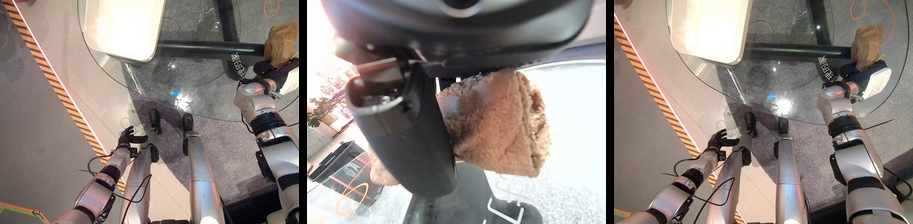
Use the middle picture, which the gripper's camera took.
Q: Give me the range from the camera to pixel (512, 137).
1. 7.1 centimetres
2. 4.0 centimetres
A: 1
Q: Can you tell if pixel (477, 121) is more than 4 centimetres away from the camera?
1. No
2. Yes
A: 2
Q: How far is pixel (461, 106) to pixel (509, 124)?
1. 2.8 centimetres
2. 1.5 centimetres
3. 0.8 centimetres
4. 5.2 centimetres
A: 1
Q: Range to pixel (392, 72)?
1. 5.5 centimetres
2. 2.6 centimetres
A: 1
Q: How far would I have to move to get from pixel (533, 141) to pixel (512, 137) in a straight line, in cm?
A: 1.1 centimetres
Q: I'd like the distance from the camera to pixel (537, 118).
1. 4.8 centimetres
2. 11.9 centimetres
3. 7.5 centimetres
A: 3
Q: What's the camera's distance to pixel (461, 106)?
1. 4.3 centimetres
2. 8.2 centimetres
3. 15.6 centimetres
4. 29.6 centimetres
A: 2
